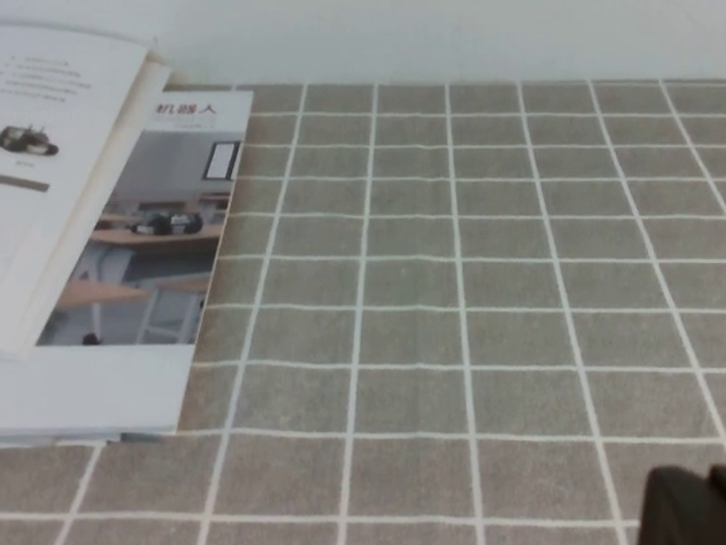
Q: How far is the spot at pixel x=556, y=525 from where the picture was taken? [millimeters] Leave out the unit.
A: 294
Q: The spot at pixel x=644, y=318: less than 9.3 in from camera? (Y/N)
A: N
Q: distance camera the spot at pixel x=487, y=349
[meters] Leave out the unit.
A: 0.369
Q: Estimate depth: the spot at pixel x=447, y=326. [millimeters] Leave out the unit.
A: 381
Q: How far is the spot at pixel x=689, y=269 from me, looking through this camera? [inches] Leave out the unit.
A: 16.4
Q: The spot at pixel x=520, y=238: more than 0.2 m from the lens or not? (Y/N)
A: Y
